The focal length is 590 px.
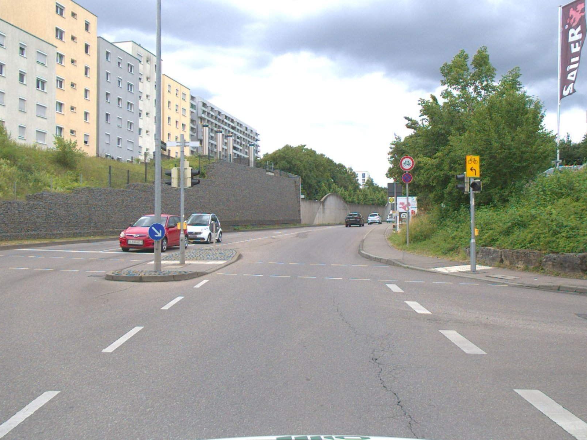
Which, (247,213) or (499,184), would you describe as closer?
(499,184)

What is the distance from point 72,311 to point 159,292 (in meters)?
2.35

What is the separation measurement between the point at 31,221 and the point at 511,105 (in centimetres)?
2238

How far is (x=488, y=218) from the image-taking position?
20600 mm

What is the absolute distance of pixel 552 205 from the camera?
19.0 m

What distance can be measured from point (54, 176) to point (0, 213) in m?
8.72

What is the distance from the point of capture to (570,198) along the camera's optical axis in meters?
18.9

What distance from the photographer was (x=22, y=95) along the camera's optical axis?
59.0 metres

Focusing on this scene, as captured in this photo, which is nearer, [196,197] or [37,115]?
[196,197]

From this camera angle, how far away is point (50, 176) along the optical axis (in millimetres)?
34801

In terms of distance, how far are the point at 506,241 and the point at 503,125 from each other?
5.33 metres

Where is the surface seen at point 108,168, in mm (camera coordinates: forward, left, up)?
(42002, 13129, 3521)

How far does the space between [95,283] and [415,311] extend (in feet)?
22.3

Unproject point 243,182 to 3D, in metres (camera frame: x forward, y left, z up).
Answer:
(59.71, 5.03, 3.57)

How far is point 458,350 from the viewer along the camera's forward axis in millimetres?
7060

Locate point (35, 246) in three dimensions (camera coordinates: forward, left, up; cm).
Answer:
(2433, 1059, -105)

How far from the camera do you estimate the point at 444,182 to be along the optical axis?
2629 centimetres

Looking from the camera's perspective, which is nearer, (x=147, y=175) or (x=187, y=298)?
(x=187, y=298)

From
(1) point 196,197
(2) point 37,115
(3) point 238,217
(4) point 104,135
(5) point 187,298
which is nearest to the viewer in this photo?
(5) point 187,298

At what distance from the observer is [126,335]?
744cm

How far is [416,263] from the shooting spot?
19.1 metres

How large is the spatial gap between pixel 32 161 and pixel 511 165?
2615cm

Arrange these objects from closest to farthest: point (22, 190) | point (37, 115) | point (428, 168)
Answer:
point (428, 168) < point (22, 190) < point (37, 115)
